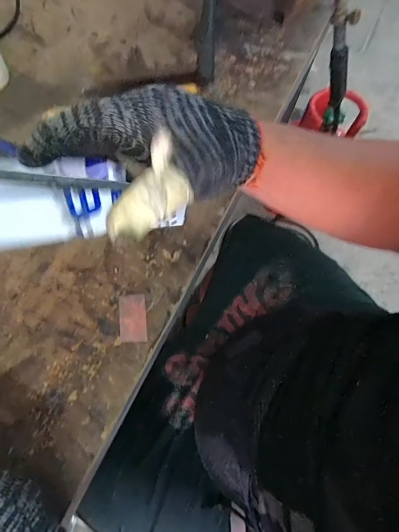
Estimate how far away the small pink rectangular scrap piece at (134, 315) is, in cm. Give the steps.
Edge pixels: (133, 294), (134, 343)
True span ≈ 4.7 cm
Span in the image = √((134 - 133)² + (343 - 294)²) = 49 px
Focal length ≈ 330 px
Distance = focal length · true span / span in the image = 330 · 4.7 / 49 = 31.7 cm
